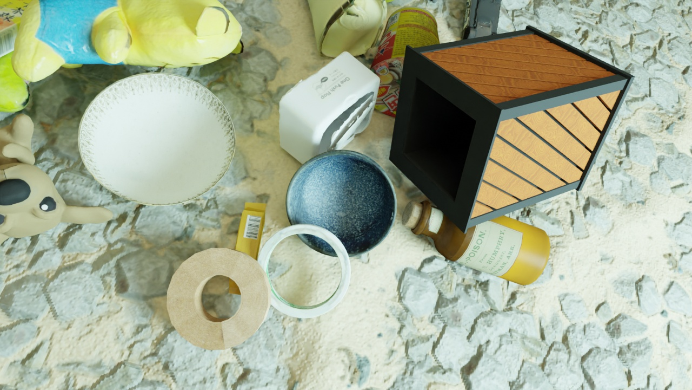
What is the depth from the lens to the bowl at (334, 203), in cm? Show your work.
Edges: (285, 203), (396, 203)
Physical size parallel to the image plane ≈ 11.8 cm
Size in the image = 396 − 285 = 111 px
Focal length ≈ 500 px
Depth = focal length × physical size / size in the image = 500 × 11.8 / 111 = 53.2 cm
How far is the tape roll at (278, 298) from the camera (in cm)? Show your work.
Edges: (303, 224), (303, 318)
Physical size parallel to the image plane ≈ 9.5 cm
Size in the image = 318 − 224 = 94 px
Depth = focal length × physical size / size in the image = 500 × 9.5 / 94 = 50.5 cm
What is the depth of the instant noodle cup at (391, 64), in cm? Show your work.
Edges: (432, 15), (375, 108)
Physical size parallel to the image plane ≈ 13.5 cm
Size in the image = √((432 − 375)² + (108 − 15)²) = 109 px
Depth = focal length × physical size / size in the image = 500 × 13.5 / 109 = 61.9 cm
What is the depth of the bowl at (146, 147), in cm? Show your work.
Edges: (78, 138), (235, 138)
Physical size parallel to the image plane ≈ 16.1 cm
Size in the image = 235 − 78 = 157 px
Depth = focal length × physical size / size in the image = 500 × 16.1 / 157 = 51.3 cm
